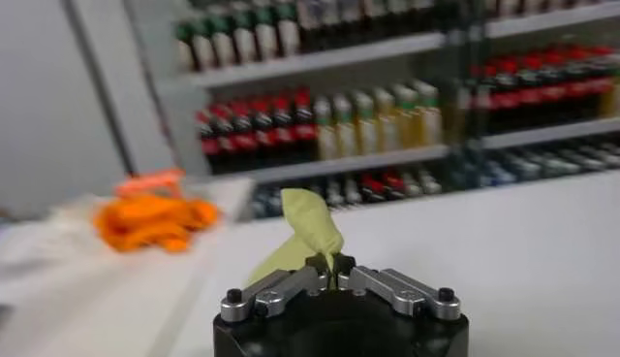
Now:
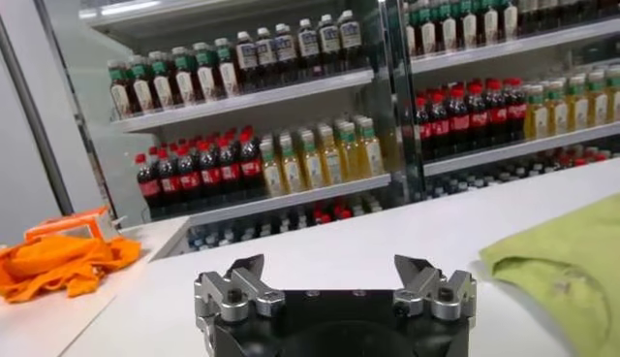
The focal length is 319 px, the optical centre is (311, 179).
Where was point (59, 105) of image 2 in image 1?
[116, 53]
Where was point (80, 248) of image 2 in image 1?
[167, 208]
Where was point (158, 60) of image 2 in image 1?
[219, 15]
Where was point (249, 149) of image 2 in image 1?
[307, 113]
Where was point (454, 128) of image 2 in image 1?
[523, 101]
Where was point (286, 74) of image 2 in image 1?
[350, 35]
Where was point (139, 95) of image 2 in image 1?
[201, 53]
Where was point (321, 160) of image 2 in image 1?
[377, 128]
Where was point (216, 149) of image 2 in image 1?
[273, 111]
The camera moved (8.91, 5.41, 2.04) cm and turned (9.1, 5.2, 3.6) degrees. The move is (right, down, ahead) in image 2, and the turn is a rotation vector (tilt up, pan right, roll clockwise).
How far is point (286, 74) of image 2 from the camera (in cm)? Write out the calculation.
In image 1: (350, 35)
Lens distortion: small
Corrected for the turn = (350, 35) rotated by (-9.1, -5.2, -3.6) degrees = (312, 92)
Shift in x = 312 - 286 = 26 px
Pixels from centre = 312 - 311 = 1 px
Depth = (focal length * move right - pixels from centre * move ahead) / shift = (319 * 8.91 - 1 * 2.04) / 26 = (2842.29 - 2.04) / 26 = 2840.25 / 26 = 109.2 cm
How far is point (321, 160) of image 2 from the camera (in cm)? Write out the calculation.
In image 1: (377, 128)
Lens distortion: small
Corrected for the turn = (377, 128) rotated by (-9.1, -5.2, -3.6) degrees = (345, 176)
Shift in x = 345 - 321 = 24 px
Pixels from centre = 345 - 311 = 34 px
Depth = (focal length * move right - pixels from centre * move ahead) / shift = (319 * 8.91 - 34 * 2.04) / 24 = (2842.29 - 69.36) / 24 = 2772.93 / 24 = 115.5 cm
